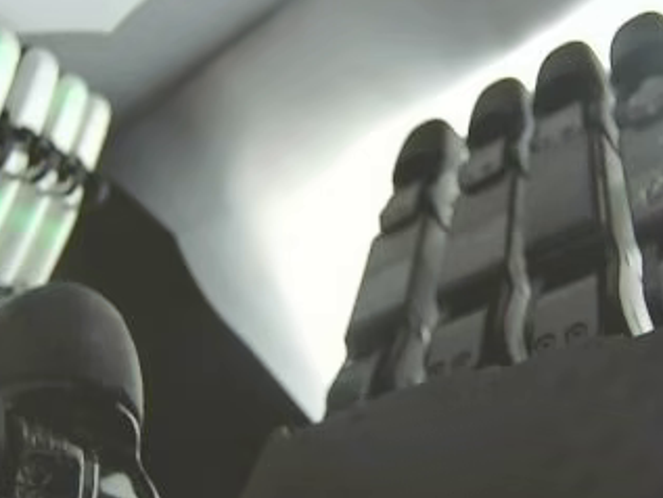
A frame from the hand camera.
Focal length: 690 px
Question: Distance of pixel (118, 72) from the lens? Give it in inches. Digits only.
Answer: 17.0

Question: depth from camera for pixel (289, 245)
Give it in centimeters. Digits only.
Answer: 53.7

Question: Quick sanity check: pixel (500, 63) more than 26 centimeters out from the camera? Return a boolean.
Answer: True

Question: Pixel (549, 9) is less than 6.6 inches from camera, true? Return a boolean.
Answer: False

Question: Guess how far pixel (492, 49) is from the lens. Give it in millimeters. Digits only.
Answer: 423

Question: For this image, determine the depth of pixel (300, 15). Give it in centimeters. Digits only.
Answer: 47.4

